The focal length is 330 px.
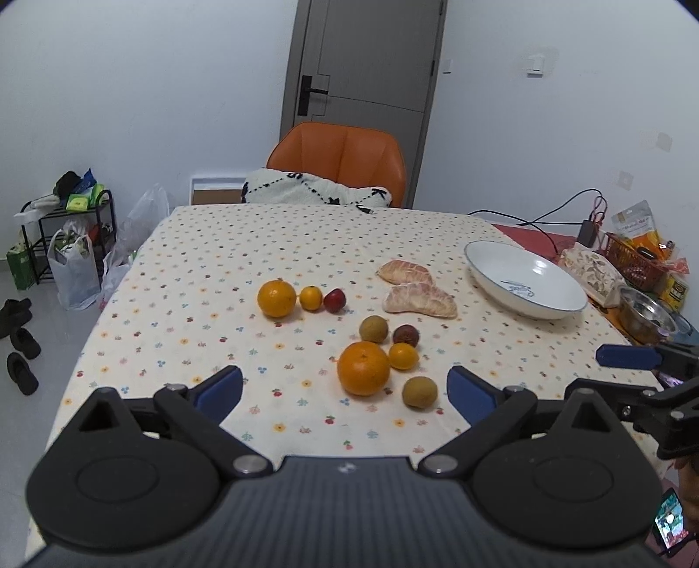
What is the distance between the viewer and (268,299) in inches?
12.06

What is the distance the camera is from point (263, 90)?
1476 mm

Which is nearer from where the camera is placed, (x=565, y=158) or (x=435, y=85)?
(x=565, y=158)

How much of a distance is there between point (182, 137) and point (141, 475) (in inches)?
74.28

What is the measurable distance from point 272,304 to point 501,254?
394 mm

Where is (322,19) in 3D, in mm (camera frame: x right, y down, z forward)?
(-133, -1486, 1309)

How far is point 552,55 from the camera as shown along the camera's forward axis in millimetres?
832

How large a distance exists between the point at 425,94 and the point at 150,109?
1.61m

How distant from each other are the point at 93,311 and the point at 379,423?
1.75m

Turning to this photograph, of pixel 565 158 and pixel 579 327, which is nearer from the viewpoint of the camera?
pixel 579 327

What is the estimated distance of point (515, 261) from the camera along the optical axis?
0.50 m

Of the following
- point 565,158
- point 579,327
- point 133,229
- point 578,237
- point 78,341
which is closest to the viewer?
point 579,327

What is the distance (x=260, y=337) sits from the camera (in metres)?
0.29

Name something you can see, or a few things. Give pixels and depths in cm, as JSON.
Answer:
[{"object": "dark red fruit", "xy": [405, 335], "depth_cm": 29.5}, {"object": "brown kiwi-like fruit", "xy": [420, 392], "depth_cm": 23.9}, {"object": "white bowl", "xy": [524, 280], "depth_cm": 47.4}, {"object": "white patterned blanket", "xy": [315, 192], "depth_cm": 98.8}, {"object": "dotted tablecloth", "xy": [210, 271], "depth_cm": 38.1}, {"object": "orange chair", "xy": [345, 162], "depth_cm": 108.6}]

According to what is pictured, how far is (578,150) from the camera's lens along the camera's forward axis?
85.9cm

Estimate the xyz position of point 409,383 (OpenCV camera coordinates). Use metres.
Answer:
(0.049, 0.072, 0.246)

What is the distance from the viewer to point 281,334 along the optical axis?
0.993 ft

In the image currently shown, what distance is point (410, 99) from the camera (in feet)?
5.54
